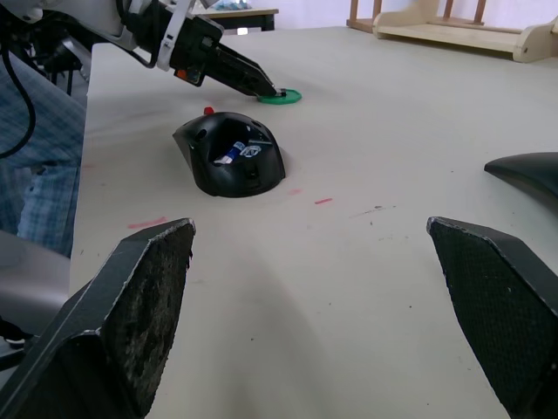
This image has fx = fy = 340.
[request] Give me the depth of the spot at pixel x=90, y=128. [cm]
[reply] 32.6
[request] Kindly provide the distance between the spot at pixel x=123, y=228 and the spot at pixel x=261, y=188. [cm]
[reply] 8.7
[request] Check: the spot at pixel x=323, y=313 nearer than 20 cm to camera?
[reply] Yes
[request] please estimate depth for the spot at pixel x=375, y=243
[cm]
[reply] 17.8
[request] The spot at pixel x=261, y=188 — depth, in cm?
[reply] 22.3
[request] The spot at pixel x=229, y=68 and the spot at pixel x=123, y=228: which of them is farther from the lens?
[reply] spot at pixel x=229, y=68
